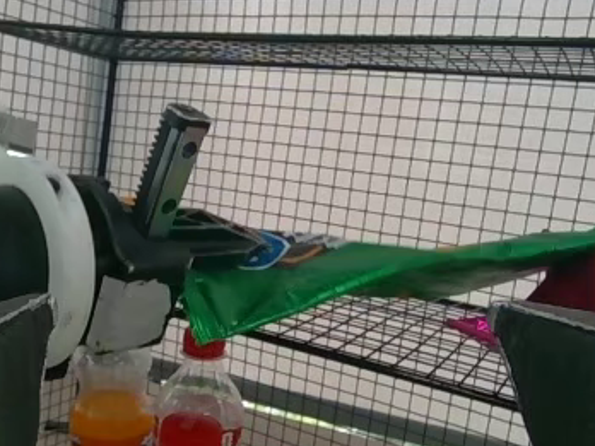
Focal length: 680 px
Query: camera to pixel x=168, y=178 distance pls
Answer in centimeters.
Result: Pixel x=168, y=178 sits about 20.8 cm away.
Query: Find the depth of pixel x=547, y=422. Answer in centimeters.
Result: That's 9.1 cm.
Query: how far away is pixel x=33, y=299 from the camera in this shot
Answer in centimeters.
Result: 9.5 cm, roughly.
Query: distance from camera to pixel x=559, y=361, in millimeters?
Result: Looks like 89 mm.
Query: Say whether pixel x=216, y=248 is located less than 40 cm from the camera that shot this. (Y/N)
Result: Y.
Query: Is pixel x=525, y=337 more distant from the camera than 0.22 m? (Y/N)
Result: N.
